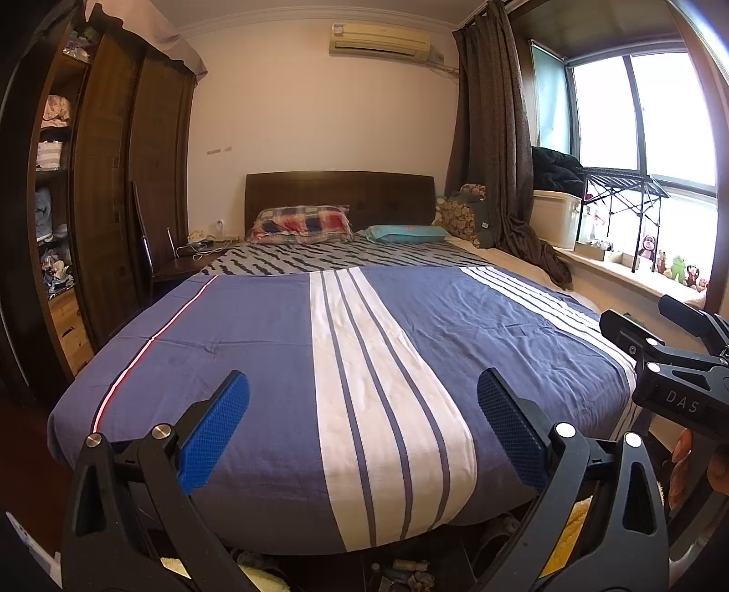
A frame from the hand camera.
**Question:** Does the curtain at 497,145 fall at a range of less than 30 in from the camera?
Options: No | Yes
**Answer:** No

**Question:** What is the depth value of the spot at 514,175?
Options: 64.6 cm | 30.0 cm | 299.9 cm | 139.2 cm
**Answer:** 139.2 cm

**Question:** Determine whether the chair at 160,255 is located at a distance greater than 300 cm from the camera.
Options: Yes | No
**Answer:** No

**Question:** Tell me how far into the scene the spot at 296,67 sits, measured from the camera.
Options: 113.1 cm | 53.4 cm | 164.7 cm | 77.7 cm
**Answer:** 164.7 cm

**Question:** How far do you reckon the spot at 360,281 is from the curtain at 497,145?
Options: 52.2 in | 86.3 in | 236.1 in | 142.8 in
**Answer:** 52.2 in

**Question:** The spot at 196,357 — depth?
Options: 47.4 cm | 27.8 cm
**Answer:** 47.4 cm

